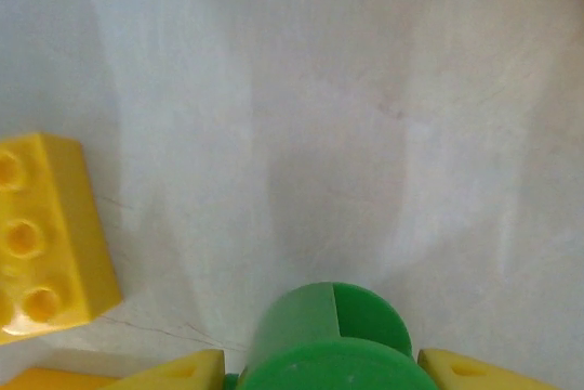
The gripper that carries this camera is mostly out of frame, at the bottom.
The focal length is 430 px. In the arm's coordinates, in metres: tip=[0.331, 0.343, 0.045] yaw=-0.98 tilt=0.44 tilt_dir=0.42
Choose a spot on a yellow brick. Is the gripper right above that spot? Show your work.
Yellow brick: pixel (30, 241)
Where the gripper would land: (324, 374)
Offset right in the image: about -0.068 m
Offset up in the image: about 0.029 m
Image right, in the arm's axes = (cos(yaw), sin(yaw)) = (cos(-0.98), sin(-0.98)) = (0.557, -0.830)
Image up, in the arm's axes = (-sin(yaw), cos(yaw)) = (0.830, 0.557)
Move = offset right * image right + offset up * image up = -0.068 * (0.557, -0.830) + 0.029 * (0.830, 0.557) = (-0.014, 0.073) m
Target = tip + move = (0.331, 0.343) + (-0.014, 0.073) = (0.317, 0.416) m
Distance to move = sqrt((-0.014)^2 + 0.073^2) = 0.074 m
Lined up (within 0.02 m)? 0.074 >= 0.02, so no
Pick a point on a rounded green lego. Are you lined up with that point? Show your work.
Rounded green lego: pixel (334, 385)
Where the gripper would land: (324, 374)
Offset right in the image: about -0.001 m
Offset up in the image: about 0.009 m, after correcting for the viewing angle (in raw pixels, the point is below the landing spot)
Image right, in the arm's axes = (cos(yaw), sin(yaw)) = (cos(-0.98), sin(-0.98)) = (0.557, -0.830)
Image up, in the arm's axes = (-sin(yaw), cos(yaw)) = (0.830, 0.557)
Move = offset right * image right + offset up * image up = -0.001 * (0.557, -0.830) + 0.009 * (0.830, 0.557) = (0.007, 0.006) m
Target = tip + move = (0.331, 0.343) + (0.007, 0.006) = (0.338, 0.349) m
Distance to move = sqrt(0.007^2 + 0.006^2) = 0.009 m
Lined up (within 0.02 m)? 0.009 < 0.02, so yes
